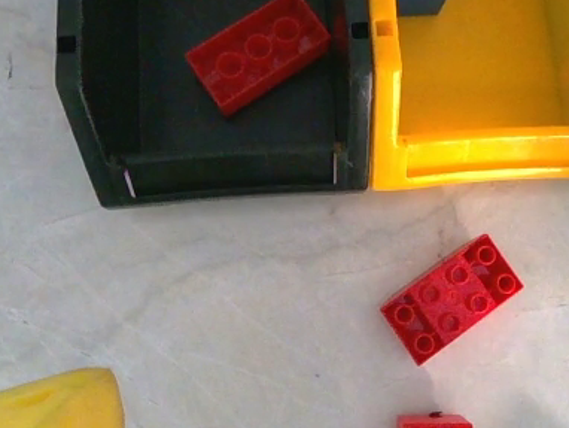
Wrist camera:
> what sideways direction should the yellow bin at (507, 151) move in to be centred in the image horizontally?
left
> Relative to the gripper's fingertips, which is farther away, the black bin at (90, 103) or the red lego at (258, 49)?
the red lego
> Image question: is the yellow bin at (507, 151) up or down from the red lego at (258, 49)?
down
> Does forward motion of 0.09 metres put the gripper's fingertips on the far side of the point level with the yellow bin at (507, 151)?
no
